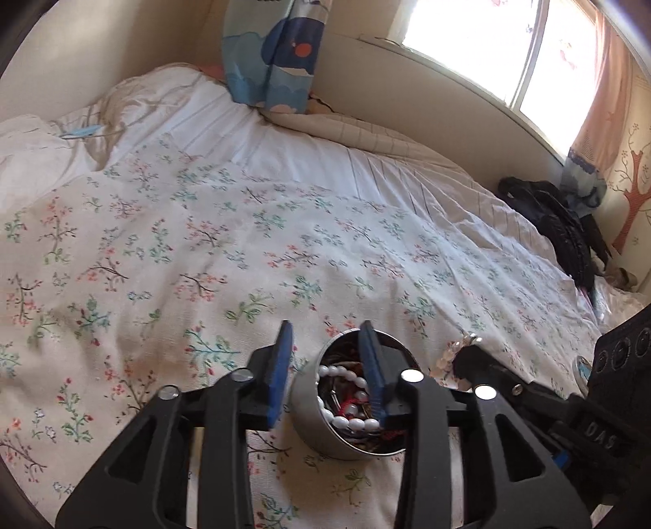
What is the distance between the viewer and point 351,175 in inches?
21.73

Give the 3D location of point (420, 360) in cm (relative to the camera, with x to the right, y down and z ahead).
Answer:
(9.9, 9.7, 22.8)

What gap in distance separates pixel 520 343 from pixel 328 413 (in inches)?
12.15

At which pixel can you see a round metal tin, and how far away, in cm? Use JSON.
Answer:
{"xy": [309, 411], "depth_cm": 13.6}

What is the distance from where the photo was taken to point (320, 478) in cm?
12.8

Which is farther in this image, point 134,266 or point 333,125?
point 333,125

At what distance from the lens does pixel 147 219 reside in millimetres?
228

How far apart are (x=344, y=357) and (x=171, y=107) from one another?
23.10 inches

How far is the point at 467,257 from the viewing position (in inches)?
16.71

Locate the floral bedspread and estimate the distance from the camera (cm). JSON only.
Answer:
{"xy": [203, 252], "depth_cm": 25.2}

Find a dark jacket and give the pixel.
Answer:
[561,227]

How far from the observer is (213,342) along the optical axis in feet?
0.558

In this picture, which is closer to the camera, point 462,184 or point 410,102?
point 462,184

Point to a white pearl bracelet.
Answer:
[346,374]

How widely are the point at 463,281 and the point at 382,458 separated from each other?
0.285 meters

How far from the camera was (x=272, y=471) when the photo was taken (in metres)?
0.118

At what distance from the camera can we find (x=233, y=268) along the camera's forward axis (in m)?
0.233

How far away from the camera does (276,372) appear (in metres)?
0.083

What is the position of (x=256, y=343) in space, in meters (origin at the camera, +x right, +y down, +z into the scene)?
(-0.052, 0.061, 0.185)

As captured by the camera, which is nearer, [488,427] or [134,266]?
[488,427]

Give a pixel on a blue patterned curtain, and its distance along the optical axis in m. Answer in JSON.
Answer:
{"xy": [276, 53], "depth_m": 0.568}

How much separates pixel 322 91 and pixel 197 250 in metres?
0.845
